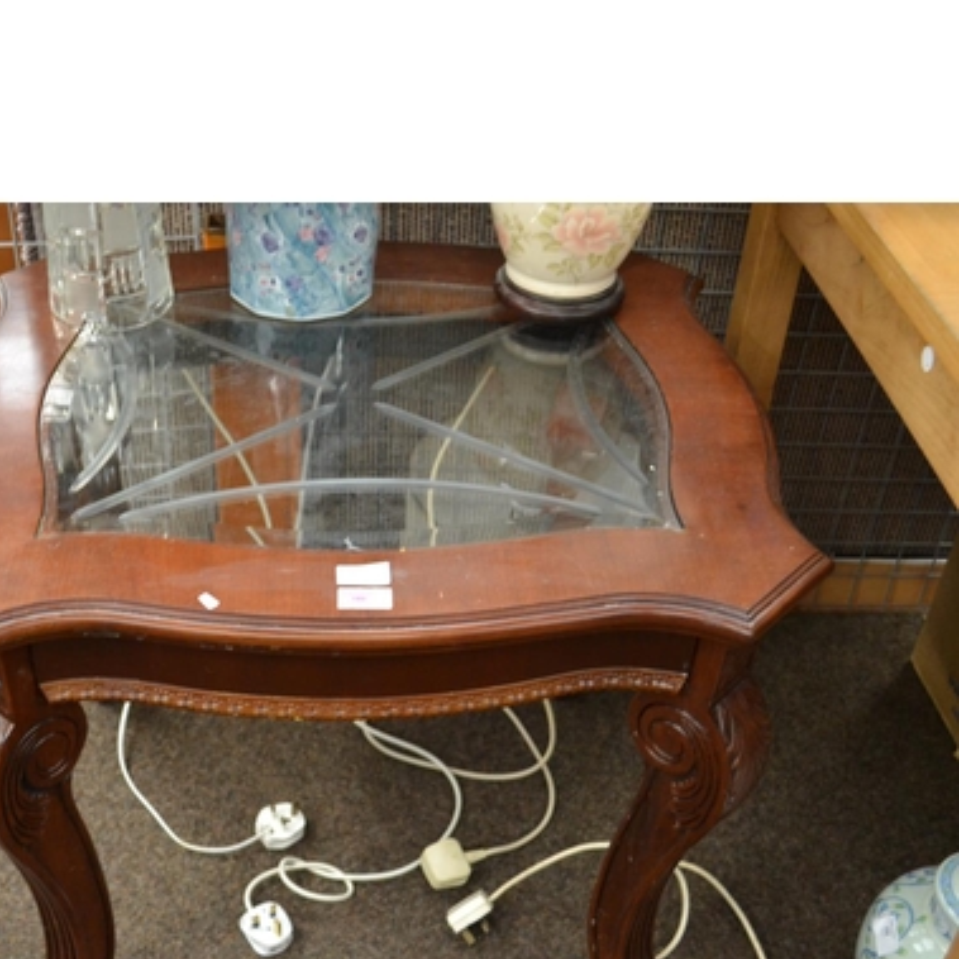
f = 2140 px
From this vantage point, how far off is the floral patterned vase at (302,256)?
Answer:
~1.73 meters
How far should the jaws open to grab the floral patterned vase at (302,256)?
Answer:
~0.11 meters
What's the real length of the table apron, longest dimension?
Answer:
~0.47 meters
